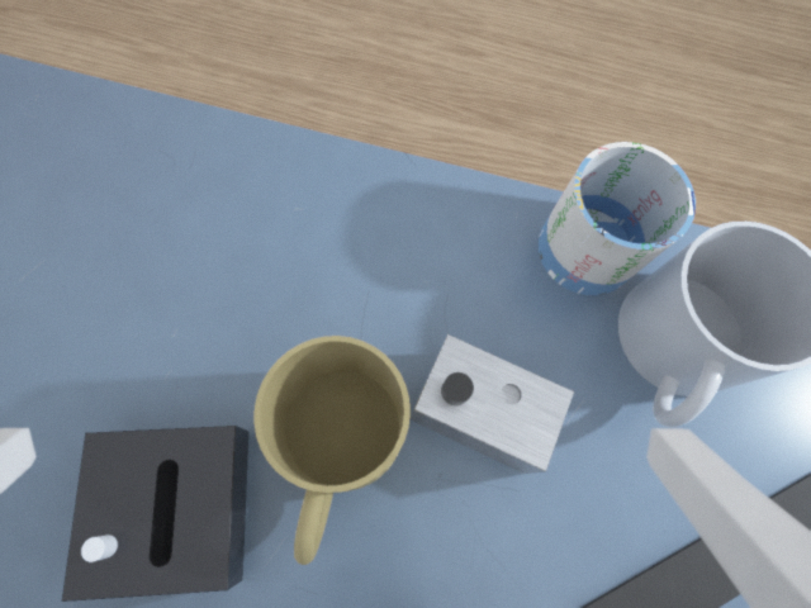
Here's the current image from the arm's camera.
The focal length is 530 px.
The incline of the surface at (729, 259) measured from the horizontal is 90 deg.
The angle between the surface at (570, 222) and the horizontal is 90 deg.
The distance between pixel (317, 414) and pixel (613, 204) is 25.5 cm.
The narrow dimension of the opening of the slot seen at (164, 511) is 1.2 cm.
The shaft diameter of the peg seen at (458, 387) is 1.7 cm.
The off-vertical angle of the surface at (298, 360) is 0 deg.
